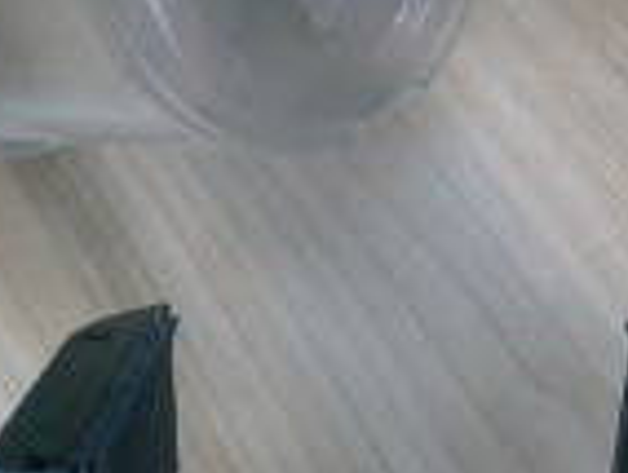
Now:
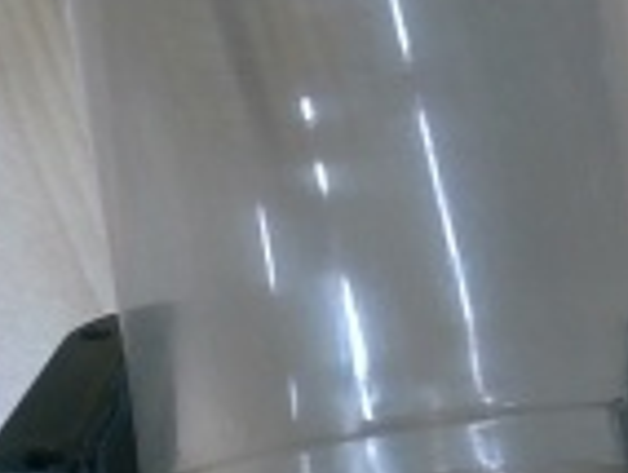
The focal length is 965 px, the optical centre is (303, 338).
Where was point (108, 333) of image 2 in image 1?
on the gripper
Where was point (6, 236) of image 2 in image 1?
out of view
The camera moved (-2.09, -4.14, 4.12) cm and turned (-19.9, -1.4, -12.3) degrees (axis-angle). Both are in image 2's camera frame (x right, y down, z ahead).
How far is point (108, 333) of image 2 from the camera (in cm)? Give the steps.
In image 1: it moves with the camera, so can't triangulate
Depth by eye ≈ 9.9 cm
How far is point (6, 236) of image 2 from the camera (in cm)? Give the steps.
In image 1: out of view, so can't triangulate
Depth by eye ≈ 16.4 cm
